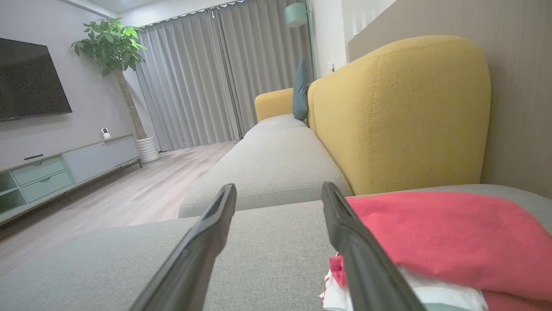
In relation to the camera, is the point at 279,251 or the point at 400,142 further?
the point at 400,142

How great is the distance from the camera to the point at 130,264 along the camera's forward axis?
1.143ft

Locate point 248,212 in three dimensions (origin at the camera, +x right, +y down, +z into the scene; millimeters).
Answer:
(-63, 89, 479)

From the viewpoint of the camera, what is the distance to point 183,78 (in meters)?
3.600

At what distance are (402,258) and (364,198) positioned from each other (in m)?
0.097

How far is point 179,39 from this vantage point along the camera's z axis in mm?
3398

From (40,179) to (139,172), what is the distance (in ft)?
3.459

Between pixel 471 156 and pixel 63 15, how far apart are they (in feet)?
13.258

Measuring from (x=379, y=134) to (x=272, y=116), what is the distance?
243.5cm

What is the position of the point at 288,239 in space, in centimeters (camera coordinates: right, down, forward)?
(1.9, 10.4, 33.2)

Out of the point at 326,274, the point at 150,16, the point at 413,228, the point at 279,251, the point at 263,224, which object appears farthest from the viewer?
the point at 150,16

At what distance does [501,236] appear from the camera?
0.603 feet

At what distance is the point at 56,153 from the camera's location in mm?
1881

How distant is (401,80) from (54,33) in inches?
142.90

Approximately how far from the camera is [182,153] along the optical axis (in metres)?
3.535

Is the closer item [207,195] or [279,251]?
[279,251]

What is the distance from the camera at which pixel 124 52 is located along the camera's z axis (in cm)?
275.1

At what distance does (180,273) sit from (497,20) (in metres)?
0.741

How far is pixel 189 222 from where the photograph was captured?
1.583ft

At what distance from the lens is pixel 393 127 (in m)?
0.497

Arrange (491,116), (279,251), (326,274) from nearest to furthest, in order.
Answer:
(326,274) → (279,251) → (491,116)

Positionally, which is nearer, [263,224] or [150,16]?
[263,224]

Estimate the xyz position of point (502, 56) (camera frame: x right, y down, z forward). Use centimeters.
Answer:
(50.3, -25.8, 44.3)
